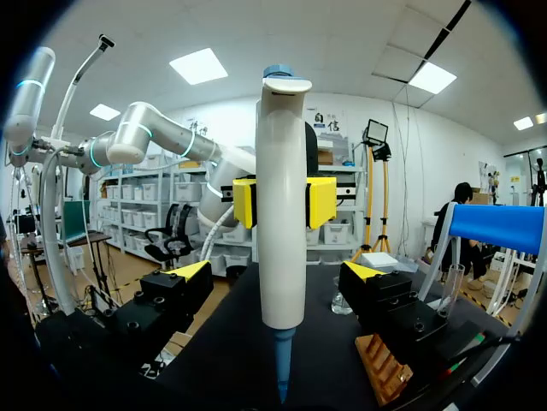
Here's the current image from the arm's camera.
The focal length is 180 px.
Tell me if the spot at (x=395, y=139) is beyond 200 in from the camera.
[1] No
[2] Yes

1

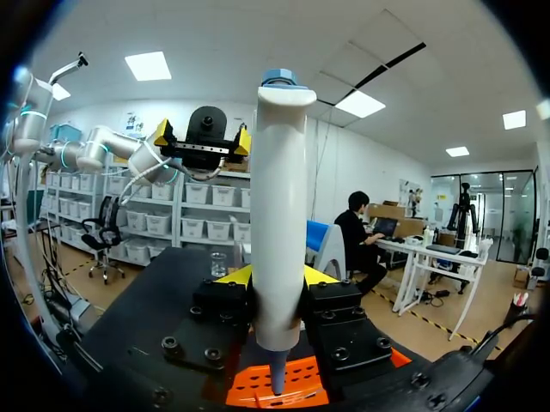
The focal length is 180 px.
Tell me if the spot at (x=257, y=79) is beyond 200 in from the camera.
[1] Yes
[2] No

2

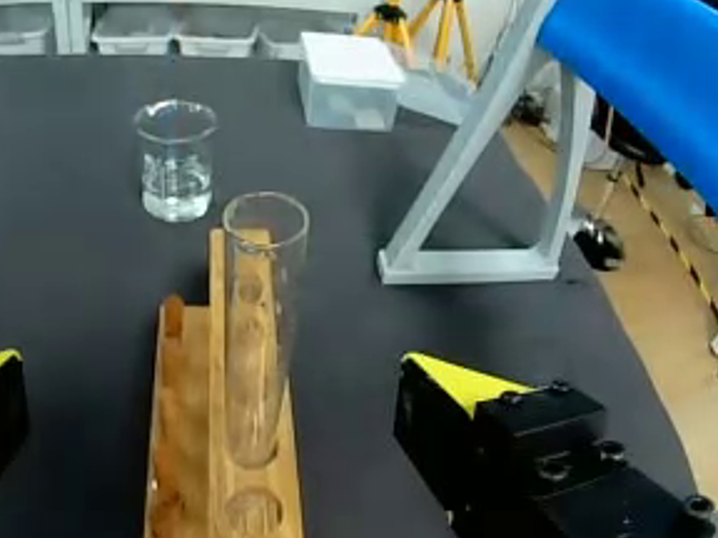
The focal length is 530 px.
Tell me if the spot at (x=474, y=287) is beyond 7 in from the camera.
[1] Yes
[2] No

1

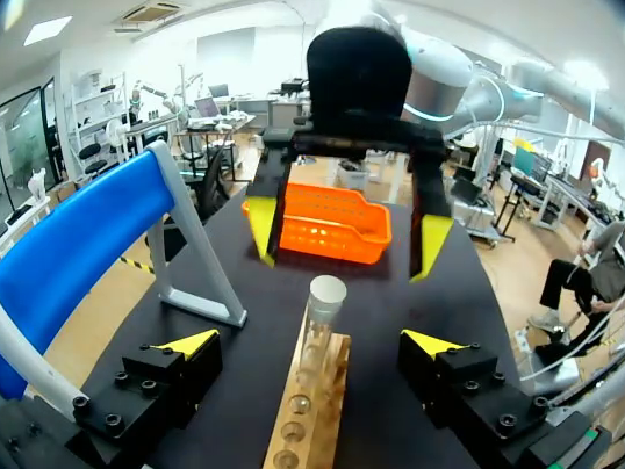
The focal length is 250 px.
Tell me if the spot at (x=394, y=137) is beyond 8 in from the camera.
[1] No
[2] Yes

1

